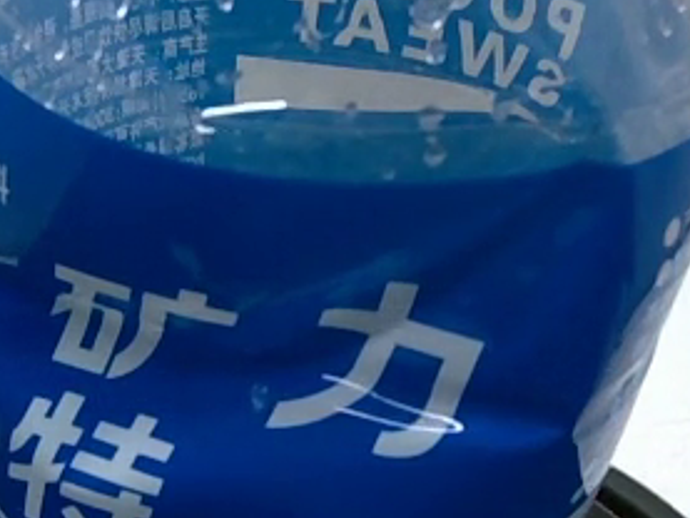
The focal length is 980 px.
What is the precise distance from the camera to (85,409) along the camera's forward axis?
2.88 inches

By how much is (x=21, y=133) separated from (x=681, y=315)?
541mm

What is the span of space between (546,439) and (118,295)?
35 millimetres

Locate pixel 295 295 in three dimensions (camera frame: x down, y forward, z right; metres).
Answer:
(0.003, 0.070, -0.004)

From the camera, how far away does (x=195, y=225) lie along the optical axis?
0.227 ft

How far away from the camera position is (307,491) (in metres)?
0.072

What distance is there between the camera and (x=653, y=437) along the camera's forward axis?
1.706 feet

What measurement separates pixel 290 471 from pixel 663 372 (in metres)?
0.508

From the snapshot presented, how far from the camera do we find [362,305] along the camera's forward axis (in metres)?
0.071

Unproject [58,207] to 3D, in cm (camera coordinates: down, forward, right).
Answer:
(-0.4, 7.0, -2.1)

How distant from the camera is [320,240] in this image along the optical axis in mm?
70

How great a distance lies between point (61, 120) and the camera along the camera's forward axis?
70 mm

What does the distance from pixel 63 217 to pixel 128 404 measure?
0.048ft

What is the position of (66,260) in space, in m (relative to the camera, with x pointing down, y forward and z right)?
(0.000, 0.071, -0.020)

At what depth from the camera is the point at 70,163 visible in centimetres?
6.9

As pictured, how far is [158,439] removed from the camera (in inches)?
2.85
